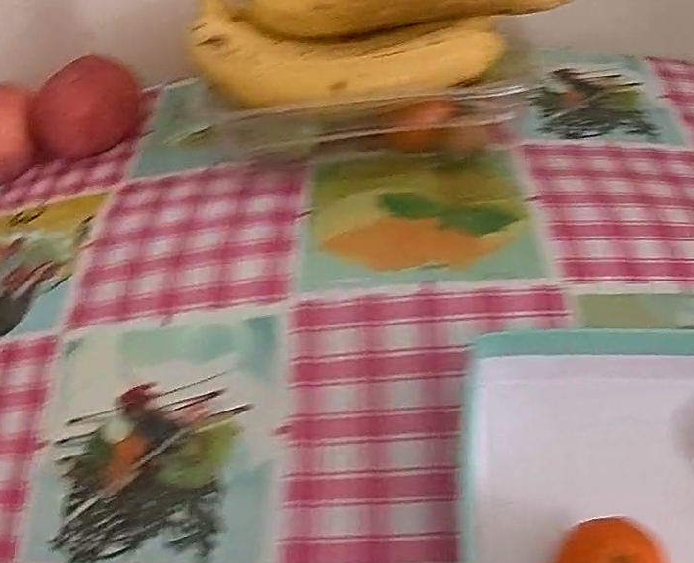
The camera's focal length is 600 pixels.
Depth of the container located at (357,122) from the viewer?
=> 31.4cm
Depth of the spot at (207,236) from the viewer?
=> 32.0cm
Depth of the spot at (691,284) from the viewer?
=> 25.6cm
Depth of the spot at (104,283) from the viewer?
=> 31.1cm
Depth of the spot at (288,143) from the viewer?
=> 32.8cm
Depth of the spot at (692,21) from the viewer?
=> 39.3cm
